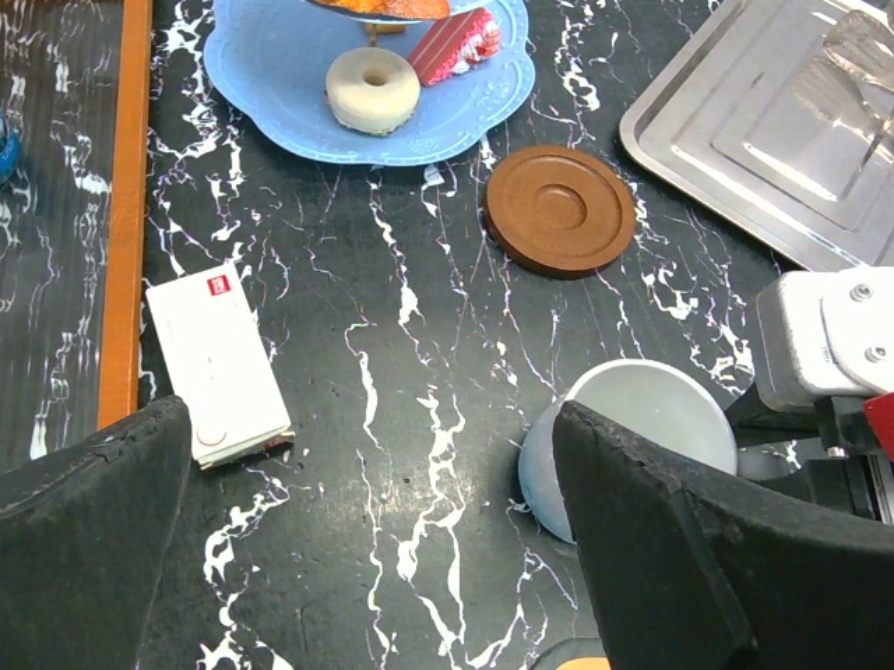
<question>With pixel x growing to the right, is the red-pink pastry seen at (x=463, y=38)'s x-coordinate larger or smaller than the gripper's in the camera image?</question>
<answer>Larger.</answer>
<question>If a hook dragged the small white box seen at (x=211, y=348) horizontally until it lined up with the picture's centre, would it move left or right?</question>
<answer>Right.</answer>
